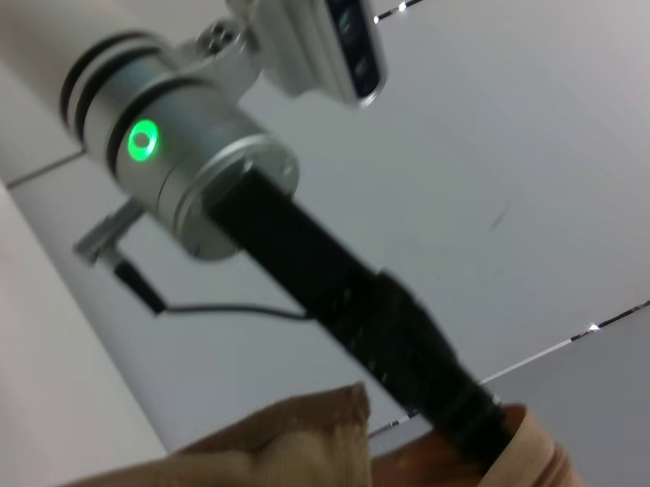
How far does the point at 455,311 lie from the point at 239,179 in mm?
544

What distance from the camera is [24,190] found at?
71.5cm

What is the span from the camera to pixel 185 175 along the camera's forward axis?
225 millimetres

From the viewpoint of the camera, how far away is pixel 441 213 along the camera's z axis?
71.4 cm

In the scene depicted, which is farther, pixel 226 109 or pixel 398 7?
pixel 398 7

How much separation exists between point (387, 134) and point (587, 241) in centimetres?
24.1

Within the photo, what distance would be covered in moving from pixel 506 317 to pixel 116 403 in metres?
0.413

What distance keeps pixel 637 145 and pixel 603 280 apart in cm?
14.4

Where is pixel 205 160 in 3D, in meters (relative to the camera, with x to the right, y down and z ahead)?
(-0.038, -0.027, 0.224)

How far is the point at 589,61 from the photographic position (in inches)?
27.27

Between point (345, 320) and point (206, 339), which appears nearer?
point (345, 320)

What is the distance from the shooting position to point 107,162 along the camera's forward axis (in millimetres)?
250

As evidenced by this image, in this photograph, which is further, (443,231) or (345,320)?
(443,231)

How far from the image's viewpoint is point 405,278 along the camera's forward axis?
724mm

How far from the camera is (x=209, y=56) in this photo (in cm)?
25.7

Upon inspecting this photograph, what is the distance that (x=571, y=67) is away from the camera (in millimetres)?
693

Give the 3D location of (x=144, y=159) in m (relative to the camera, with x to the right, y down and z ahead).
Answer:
(-0.060, -0.028, 0.235)

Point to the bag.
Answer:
[250, 469]
